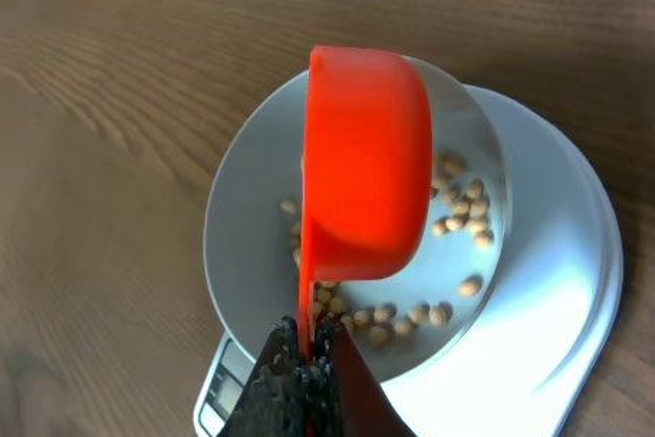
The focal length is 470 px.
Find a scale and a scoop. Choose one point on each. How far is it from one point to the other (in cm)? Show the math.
Scale: at (483, 406), depth ≈ 17.0 cm
Scoop: at (368, 111), depth ≈ 9.7 cm
Gap in the image plane ≈ 10.9 cm
Depth gap = 17.0 - 9.7 = 7.3 cm
Total distance = √(gap in the image plane² + depth gap²) = √(10.9² + 7.3²) = 13.1 cm
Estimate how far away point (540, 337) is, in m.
0.156
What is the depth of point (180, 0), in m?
0.407
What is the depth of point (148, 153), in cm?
37.4
